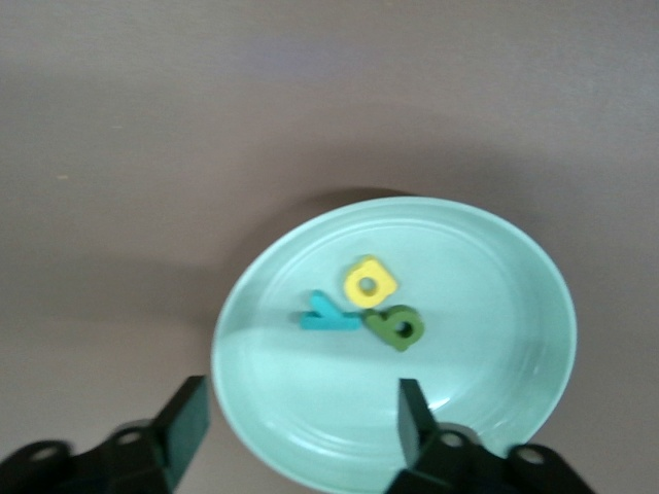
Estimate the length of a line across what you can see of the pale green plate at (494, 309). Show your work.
Real size ≈ 19.4 cm
Opposite edges: (217, 393), (567, 288)
Apparent size = √((567 − 217)² + (393 − 288)²) = 365 px
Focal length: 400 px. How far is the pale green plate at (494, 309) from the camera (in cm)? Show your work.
Distance = focal length × real size / apparent size = 400 × 19.4 / 365 = 21.3 cm
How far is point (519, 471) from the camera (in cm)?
9.6
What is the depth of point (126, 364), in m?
0.243
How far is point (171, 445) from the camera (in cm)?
11.9
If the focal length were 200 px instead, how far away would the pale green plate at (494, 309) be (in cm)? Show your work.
Distance = focal length × real size / apparent size = 200 × 19.4 / 365 = 10.6 cm
